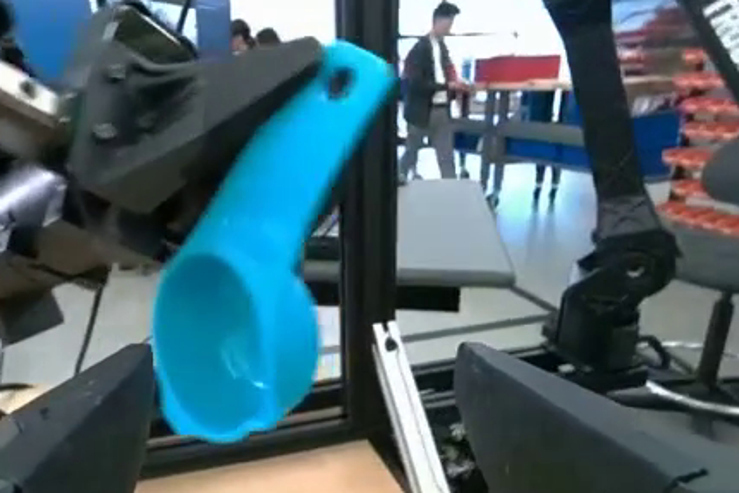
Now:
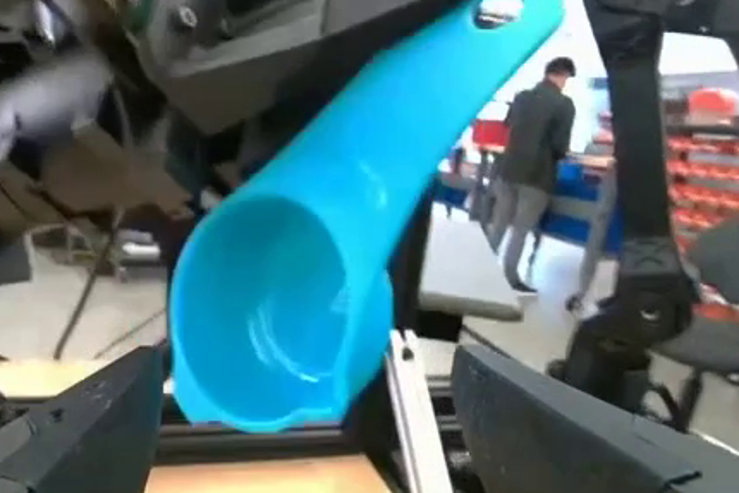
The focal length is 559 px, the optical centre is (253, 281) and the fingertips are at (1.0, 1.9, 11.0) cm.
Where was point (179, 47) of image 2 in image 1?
[102, 157]
